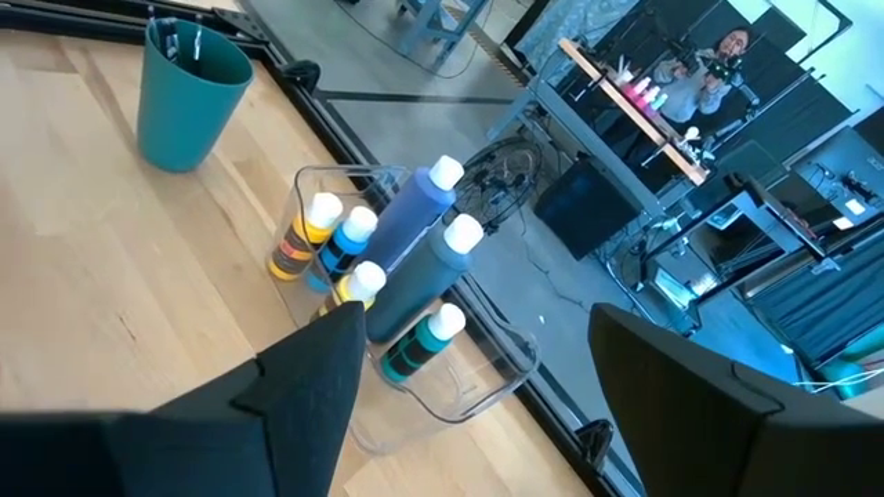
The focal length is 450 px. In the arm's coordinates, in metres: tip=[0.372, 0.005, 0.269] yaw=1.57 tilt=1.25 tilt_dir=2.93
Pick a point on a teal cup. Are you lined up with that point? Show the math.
Teal cup: at (187, 90)
Spot straight below the gripper: below the image
Offset right in the image ≈ -0.150 m
Offset up in the image ≈ 0.290 m
Image right, in the arm's axes = (cos(yaw), sin(yaw)) = (cos(1.57), sin(1.57)) = (0.001, 1.000)
Image up, in the arm's axes = (-sin(yaw), cos(yaw)) = (-1.000, 0.001)
Move = offset right × image right + offset up × image up = -0.150 × (0.001, 1.000) + 0.290 × (-1.000, 0.001) = (-0.290, -0.150) m
Target = tip + move = (0.372, 0.005) + (-0.290, -0.150) = (0.082, -0.145) m
Distance to move = √((-0.290)² + (-0.150)²) = 0.326 m
Lined up (within 0.02 m)? 0.326 ≥ 0.02, so no
